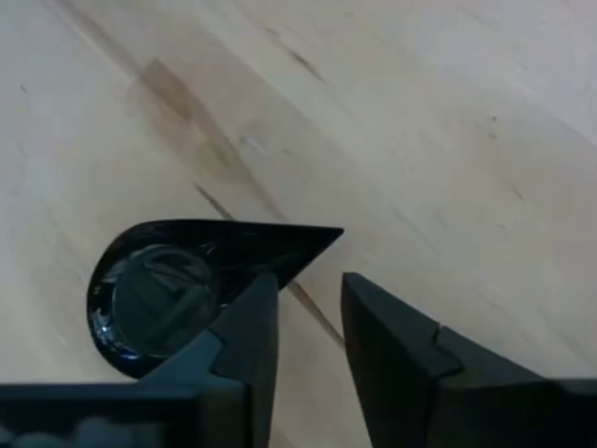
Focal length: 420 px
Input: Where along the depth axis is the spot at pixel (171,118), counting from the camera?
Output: 15.4 centimetres
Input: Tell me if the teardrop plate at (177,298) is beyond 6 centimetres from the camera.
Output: yes
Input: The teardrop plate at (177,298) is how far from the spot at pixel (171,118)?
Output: 6.7 centimetres
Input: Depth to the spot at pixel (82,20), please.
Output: 17.4 centimetres
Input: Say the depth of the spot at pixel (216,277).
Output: 12.5 centimetres
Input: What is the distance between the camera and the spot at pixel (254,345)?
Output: 6.8 centimetres
